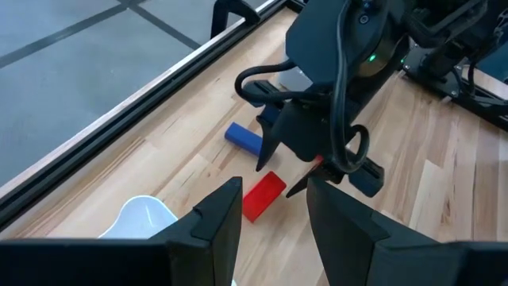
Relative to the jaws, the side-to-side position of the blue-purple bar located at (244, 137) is 28 mm to the left.
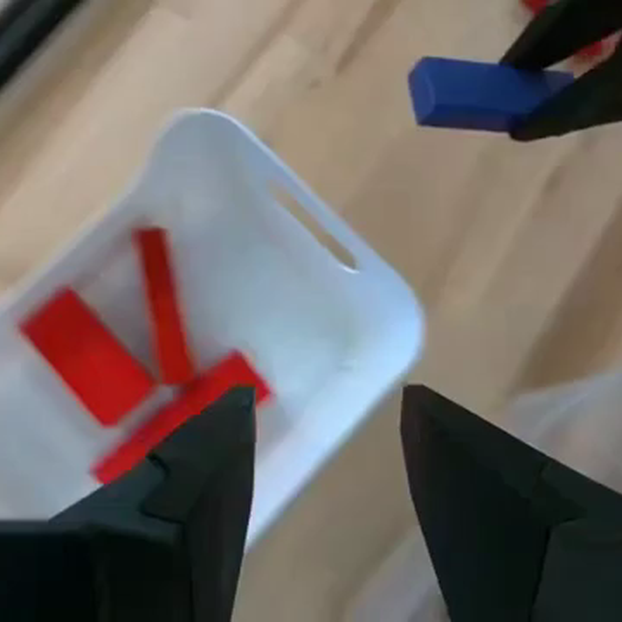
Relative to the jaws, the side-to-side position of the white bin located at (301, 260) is 3 mm to the left.
